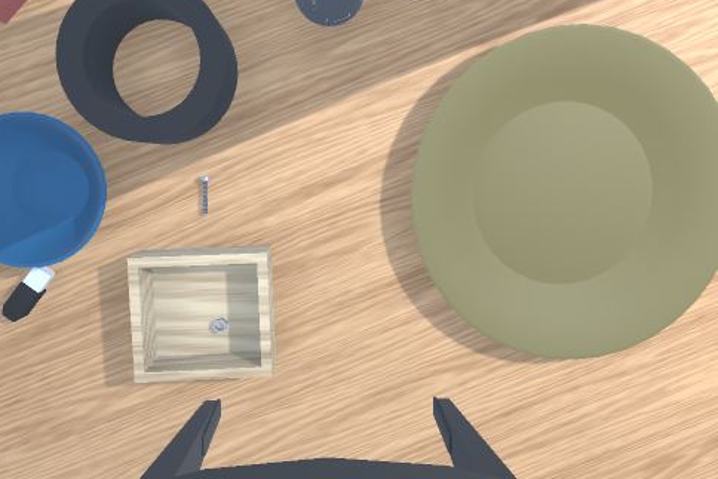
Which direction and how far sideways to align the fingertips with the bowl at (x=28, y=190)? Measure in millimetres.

left 224mm

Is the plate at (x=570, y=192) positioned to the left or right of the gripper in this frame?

right

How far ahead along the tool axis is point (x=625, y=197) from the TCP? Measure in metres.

0.271m

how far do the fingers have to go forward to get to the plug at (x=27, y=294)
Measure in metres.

0.249m

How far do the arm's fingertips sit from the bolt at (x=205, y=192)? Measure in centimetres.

28.0cm

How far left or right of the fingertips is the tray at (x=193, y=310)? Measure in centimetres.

left 10.4cm

